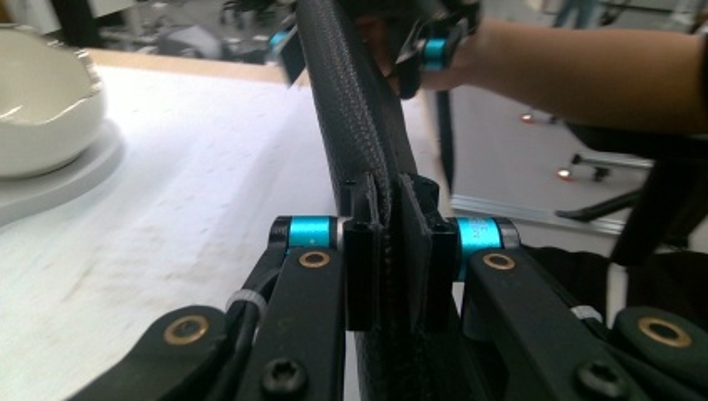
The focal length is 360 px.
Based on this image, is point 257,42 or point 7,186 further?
point 257,42

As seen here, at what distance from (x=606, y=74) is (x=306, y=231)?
0.34 meters

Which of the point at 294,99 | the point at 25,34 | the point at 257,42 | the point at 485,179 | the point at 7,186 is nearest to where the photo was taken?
the point at 7,186

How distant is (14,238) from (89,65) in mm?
156

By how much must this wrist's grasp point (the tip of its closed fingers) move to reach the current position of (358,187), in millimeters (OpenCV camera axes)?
(-8, -12, 6)

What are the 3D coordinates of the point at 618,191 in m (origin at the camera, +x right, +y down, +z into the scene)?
(1.159, -0.041, 1.575)

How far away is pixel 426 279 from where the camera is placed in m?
0.08

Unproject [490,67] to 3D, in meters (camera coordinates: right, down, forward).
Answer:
(0.121, -0.118, 0.321)

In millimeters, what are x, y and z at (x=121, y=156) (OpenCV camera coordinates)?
(-227, -43, 351)

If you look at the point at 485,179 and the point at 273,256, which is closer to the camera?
the point at 273,256

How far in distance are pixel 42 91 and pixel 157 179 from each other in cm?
12.5

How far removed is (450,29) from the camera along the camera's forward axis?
0.670ft

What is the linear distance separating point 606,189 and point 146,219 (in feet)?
5.94

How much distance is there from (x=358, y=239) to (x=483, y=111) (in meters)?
2.21

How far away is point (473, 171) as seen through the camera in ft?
5.24

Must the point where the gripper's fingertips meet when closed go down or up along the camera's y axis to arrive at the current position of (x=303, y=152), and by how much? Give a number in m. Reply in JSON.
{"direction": "up", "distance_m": 0.058}

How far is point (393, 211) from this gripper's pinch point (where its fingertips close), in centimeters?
0.5

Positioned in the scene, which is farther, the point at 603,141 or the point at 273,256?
the point at 603,141

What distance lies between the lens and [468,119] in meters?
1.98

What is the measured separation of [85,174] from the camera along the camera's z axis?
308mm

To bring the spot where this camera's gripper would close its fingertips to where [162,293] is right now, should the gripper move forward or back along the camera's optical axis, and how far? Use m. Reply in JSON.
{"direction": "forward", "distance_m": 0.127}

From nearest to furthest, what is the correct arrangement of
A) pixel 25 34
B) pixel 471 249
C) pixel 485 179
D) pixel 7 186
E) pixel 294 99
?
1. pixel 471 249
2. pixel 7 186
3. pixel 25 34
4. pixel 294 99
5. pixel 485 179

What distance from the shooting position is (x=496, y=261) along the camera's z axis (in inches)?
2.97

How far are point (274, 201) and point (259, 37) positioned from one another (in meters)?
2.62

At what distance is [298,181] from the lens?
0.35m

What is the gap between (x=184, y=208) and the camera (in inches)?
12.06

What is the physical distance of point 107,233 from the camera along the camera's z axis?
0.909 ft
